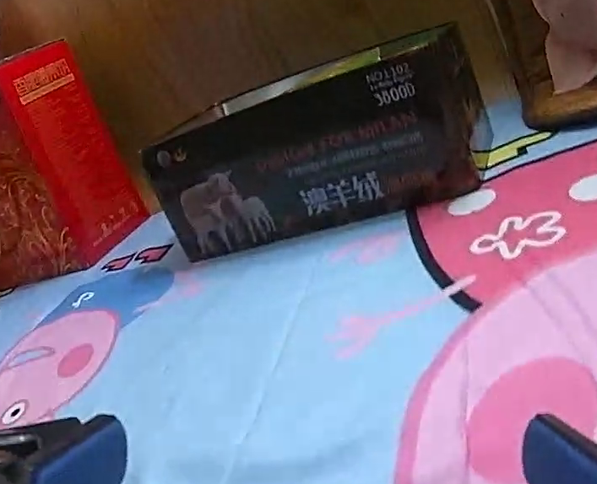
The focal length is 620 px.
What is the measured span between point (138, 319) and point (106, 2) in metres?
0.34

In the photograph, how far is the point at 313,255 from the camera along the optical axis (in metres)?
0.34

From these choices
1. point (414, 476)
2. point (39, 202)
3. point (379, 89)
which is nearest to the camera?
point (414, 476)

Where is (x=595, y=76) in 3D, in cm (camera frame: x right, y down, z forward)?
(20.9, -12.0, 40.2)

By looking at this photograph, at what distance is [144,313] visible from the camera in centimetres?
36.8

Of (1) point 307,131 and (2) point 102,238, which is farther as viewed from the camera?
(2) point 102,238

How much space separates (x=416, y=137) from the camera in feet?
1.08

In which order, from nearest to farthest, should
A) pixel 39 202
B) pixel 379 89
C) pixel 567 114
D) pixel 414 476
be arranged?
pixel 414 476
pixel 379 89
pixel 567 114
pixel 39 202

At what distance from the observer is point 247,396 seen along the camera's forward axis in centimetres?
24.7

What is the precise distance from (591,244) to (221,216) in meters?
0.23

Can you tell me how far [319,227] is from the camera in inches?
14.57

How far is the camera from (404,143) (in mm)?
332

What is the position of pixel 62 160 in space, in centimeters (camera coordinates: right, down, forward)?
(-20.5, -7.2, 52.0)

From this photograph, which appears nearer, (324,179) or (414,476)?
(414,476)

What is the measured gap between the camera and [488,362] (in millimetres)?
204

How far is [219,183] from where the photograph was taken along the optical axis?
37.8 cm

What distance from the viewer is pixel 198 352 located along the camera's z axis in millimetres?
298

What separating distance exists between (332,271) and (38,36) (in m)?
0.45

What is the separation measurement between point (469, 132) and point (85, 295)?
0.29m

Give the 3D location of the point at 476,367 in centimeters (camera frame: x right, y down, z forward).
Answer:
(6.0, 4.2, 20.4)

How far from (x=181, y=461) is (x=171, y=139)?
21.1cm

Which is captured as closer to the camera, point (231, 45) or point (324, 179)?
point (324, 179)

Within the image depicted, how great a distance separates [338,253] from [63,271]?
1.049ft
